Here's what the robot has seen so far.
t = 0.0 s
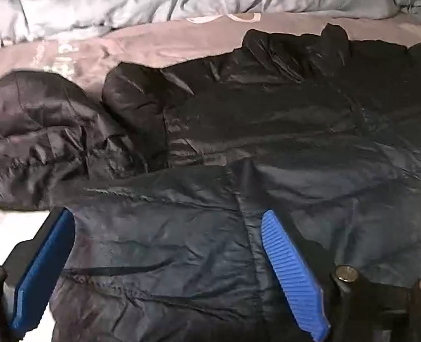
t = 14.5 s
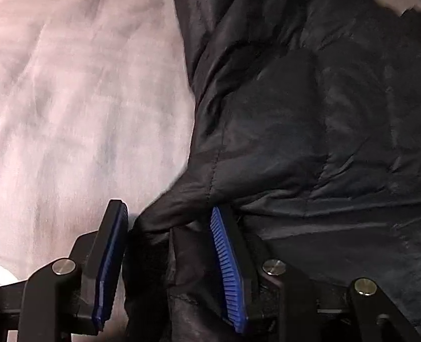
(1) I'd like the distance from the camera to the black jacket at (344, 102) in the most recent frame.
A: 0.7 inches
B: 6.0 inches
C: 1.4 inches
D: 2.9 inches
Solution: B
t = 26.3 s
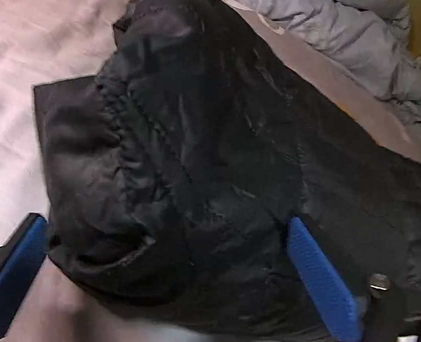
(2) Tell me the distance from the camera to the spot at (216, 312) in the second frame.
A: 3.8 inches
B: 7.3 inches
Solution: A
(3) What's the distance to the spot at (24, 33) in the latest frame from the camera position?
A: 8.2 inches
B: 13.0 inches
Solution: A
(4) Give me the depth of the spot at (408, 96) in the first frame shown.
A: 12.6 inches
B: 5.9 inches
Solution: A
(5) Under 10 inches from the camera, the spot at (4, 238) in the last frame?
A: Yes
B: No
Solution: A
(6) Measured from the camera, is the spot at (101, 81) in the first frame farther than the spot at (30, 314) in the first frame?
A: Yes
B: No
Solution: A
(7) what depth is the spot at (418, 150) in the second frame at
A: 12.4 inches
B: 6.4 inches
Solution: B
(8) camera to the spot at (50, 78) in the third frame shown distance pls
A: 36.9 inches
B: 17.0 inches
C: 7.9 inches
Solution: C
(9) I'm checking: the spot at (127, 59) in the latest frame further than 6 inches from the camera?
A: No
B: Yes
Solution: A
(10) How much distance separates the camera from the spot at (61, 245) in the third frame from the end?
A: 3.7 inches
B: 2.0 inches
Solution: A
